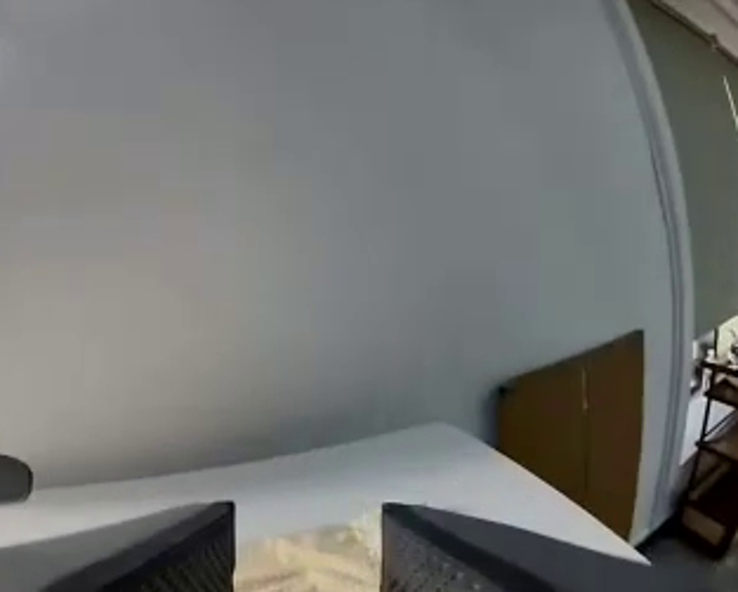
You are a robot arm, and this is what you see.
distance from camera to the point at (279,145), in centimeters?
60.5cm.
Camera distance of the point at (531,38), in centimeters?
82.3cm.
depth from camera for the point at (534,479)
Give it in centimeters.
35.2cm.
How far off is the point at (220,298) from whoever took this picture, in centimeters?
57.0cm.
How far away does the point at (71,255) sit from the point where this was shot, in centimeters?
48.3cm.
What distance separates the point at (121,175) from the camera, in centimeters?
51.2cm.
